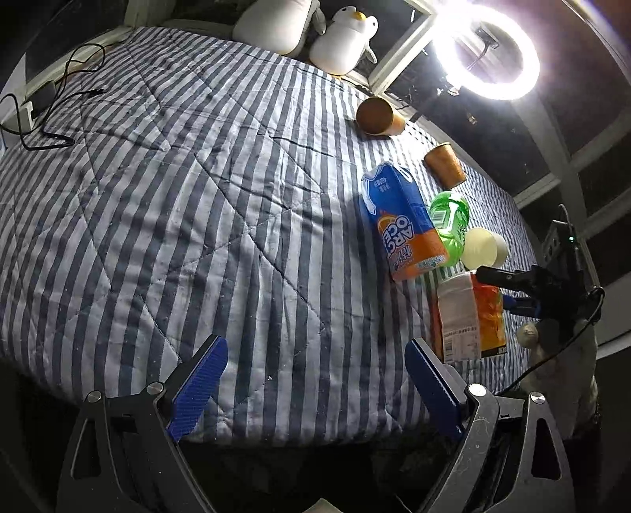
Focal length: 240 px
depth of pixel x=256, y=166 23.1cm
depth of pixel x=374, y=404 19.5cm
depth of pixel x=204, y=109 23.0cm
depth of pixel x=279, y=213 22.3cm
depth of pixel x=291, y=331 18.4cm
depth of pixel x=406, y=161 40.7cm
